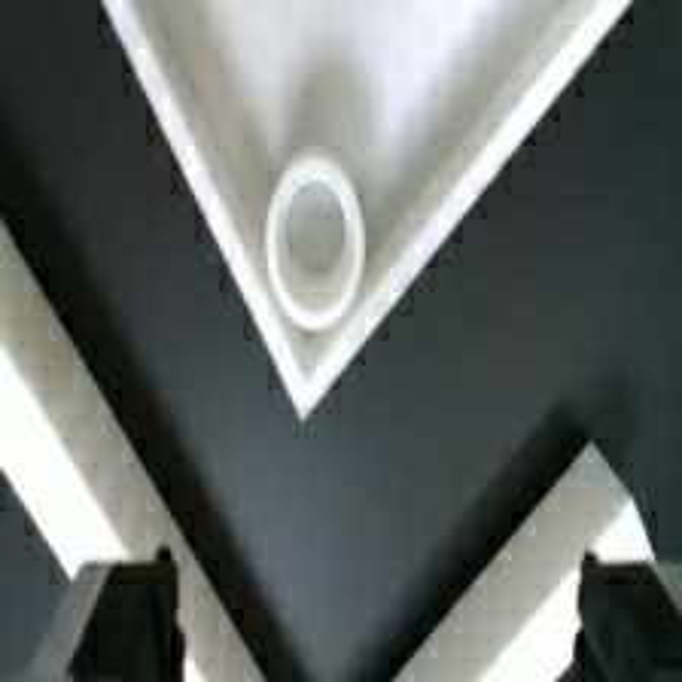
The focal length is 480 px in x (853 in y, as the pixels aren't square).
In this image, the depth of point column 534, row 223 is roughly 191 mm.
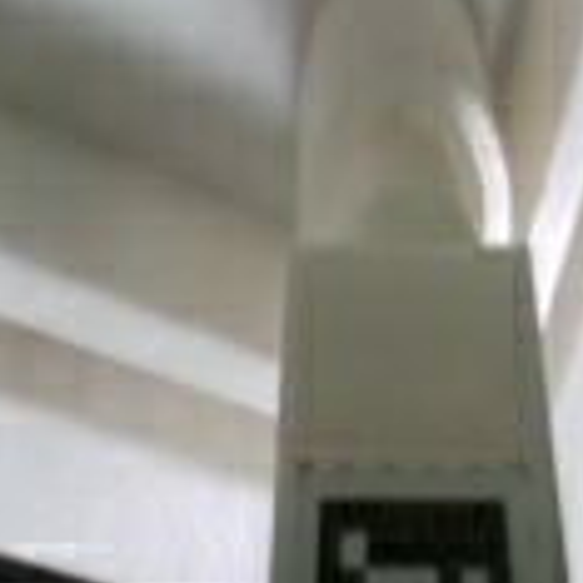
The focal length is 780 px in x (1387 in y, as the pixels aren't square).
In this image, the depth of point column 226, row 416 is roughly 140 mm.
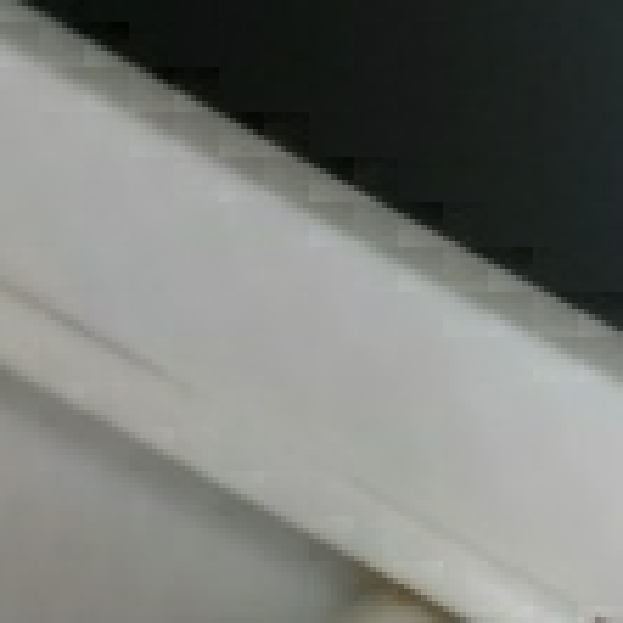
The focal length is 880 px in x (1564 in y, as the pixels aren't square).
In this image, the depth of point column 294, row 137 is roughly 156 mm.
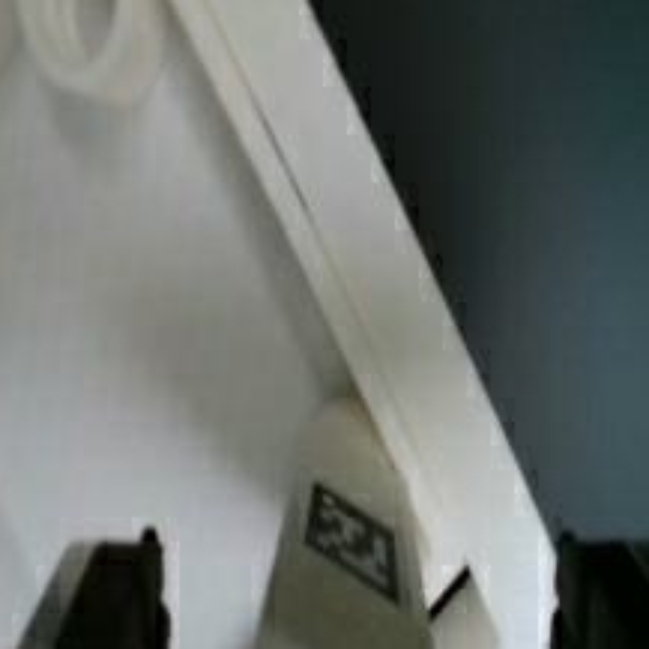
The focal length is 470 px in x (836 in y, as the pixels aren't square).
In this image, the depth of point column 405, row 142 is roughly 151 mm.
